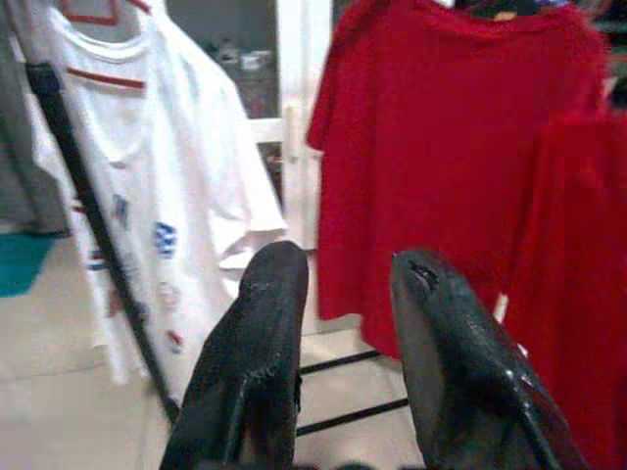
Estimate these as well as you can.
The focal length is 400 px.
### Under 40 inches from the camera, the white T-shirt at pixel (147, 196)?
Yes

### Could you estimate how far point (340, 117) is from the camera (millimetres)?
Approx. 598 millimetres

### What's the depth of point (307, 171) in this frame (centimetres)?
Approx. 106 centimetres

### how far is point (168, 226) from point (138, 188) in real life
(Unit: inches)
Approx. 2 inches

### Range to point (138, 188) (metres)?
Approx. 0.48 metres

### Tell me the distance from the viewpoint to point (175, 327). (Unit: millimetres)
Approx. 565 millimetres

